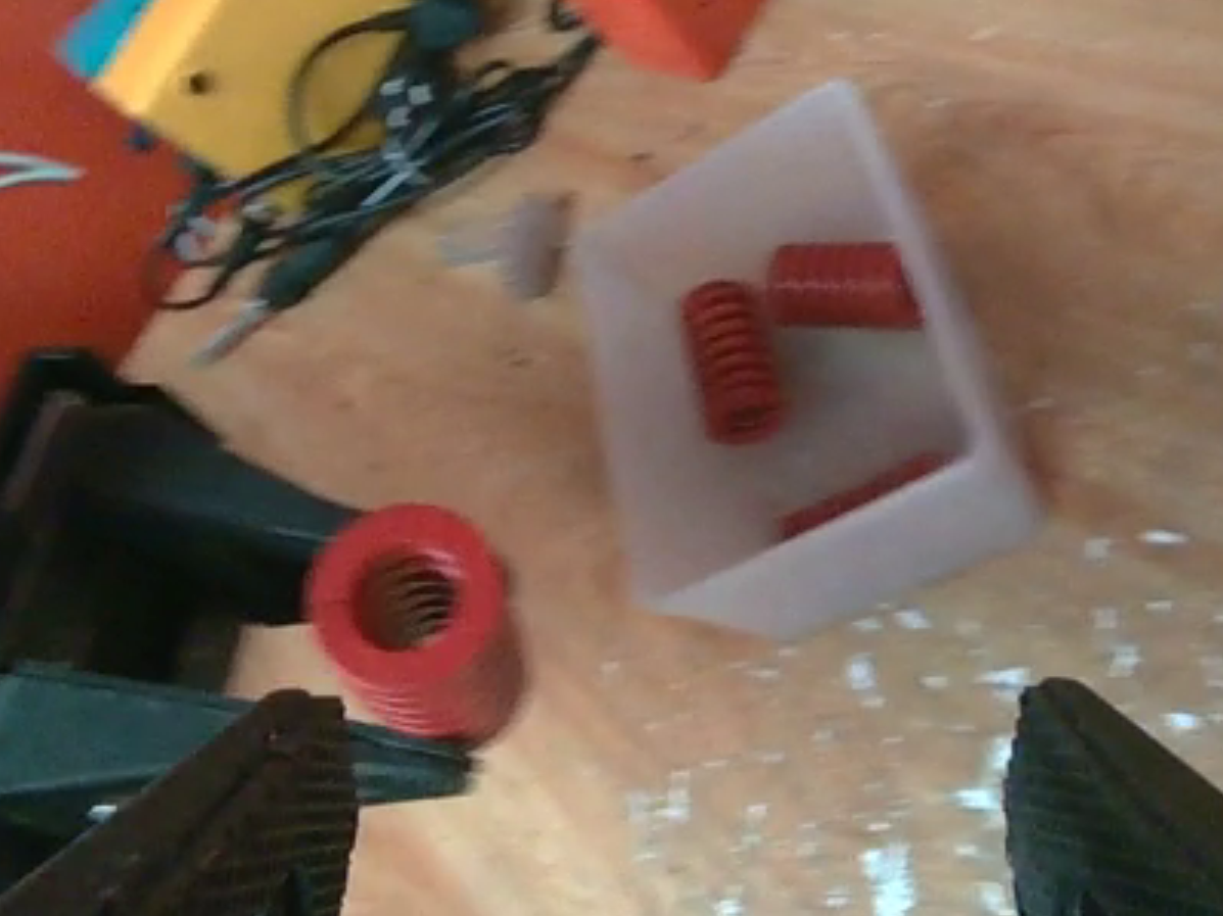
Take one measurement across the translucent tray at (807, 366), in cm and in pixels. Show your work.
Physical span ≈ 15.4 cm
Opposite edges: (660, 182), (859, 610)
Span in the image = √((859 - 660)² + (610 - 182)²) = 472 px
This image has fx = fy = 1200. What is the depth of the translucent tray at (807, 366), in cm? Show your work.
Depth = focal length · physical span / span in the image = 1200 · 15.4 / 472 = 39.2 cm
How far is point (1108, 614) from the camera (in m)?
0.33
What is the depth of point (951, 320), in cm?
33.1
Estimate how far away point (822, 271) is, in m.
0.40
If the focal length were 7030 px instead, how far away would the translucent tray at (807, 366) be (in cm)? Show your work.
Depth = focal length · physical span / span in the image = 7030 · 15.4 / 472 = 229.4 cm
